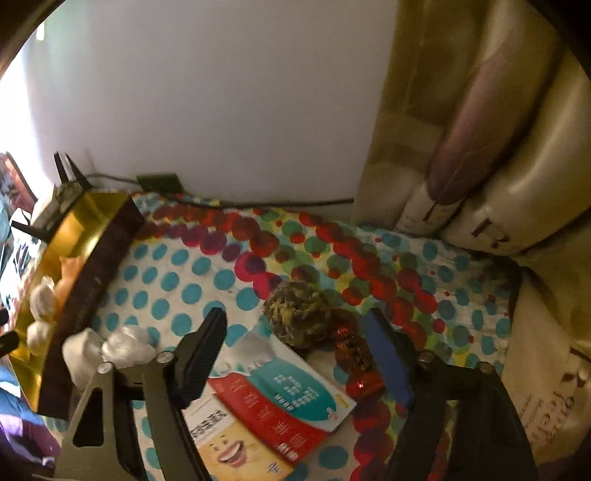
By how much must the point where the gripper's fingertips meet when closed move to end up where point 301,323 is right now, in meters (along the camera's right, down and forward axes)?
(0.003, 0.014, 0.026)

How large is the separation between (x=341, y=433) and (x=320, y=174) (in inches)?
9.98

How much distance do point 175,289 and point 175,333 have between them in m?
0.05

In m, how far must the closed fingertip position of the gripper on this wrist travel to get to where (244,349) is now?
0.07

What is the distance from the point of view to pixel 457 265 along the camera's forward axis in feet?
0.68

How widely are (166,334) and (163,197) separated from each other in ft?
0.73

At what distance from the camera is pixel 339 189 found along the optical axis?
10.11 inches

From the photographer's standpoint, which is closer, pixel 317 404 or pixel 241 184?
pixel 317 404

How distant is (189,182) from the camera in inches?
11.04

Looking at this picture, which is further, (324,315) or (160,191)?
(160,191)

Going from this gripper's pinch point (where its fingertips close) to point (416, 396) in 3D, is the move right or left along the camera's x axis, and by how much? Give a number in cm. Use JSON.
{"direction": "right", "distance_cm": 3.6}

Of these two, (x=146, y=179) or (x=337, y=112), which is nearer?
(x=337, y=112)

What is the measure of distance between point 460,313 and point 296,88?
26.2 centimetres

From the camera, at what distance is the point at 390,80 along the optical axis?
0.402ft

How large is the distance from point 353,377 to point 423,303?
0.10 metres

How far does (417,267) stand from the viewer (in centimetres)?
21.1

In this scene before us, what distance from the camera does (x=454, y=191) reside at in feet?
0.52

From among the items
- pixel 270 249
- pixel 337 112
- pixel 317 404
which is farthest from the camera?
pixel 270 249

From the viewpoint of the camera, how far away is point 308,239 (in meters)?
0.24

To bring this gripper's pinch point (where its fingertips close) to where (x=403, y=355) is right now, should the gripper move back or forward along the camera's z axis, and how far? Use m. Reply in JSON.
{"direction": "back", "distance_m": 0.057}

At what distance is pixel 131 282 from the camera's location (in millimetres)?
229

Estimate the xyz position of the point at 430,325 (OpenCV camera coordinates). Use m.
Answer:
(0.123, 0.068, 0.177)

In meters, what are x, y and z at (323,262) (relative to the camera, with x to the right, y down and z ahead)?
(0.027, 0.011, 0.224)

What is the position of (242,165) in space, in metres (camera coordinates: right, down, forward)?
(-0.062, -0.100, 0.249)

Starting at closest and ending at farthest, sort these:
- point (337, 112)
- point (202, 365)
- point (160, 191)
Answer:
point (202, 365) → point (337, 112) → point (160, 191)

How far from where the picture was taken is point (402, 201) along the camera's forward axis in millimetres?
215

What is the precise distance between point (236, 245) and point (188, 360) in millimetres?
185
